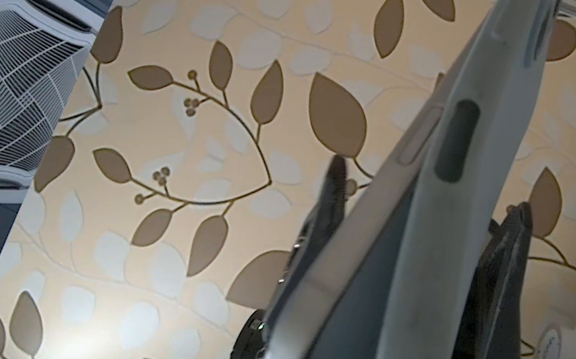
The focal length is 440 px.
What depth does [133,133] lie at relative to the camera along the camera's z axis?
2.912ft

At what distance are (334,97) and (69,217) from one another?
1.679 feet

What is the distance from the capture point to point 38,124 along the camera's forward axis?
2427 mm

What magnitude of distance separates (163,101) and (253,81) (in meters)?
0.166

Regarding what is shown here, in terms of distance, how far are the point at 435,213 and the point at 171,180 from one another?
0.822m

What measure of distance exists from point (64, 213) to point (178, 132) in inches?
9.48

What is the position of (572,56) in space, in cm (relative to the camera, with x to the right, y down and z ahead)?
(49.5, -20.2, 67.8)

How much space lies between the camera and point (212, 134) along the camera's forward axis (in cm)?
84.8

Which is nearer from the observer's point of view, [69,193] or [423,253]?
[423,253]

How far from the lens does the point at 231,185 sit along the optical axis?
32.73 inches

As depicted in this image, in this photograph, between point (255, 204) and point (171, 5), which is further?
point (171, 5)

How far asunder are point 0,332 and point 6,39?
1589 mm

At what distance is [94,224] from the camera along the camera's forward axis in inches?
35.23

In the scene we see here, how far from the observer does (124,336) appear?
0.866 m

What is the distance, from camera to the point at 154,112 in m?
0.880

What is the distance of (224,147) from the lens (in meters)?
0.840

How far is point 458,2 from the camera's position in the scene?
74.0 cm

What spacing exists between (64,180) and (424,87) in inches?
26.14

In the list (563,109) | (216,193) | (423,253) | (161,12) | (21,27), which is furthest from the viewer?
(21,27)

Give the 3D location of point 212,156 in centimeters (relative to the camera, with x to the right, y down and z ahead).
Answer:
(-12.2, -4.1, 84.5)

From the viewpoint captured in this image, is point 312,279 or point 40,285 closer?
point 312,279

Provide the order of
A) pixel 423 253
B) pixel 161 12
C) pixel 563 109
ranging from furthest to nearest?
pixel 161 12, pixel 563 109, pixel 423 253

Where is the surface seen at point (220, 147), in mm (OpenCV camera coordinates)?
(-109, -55, 842)
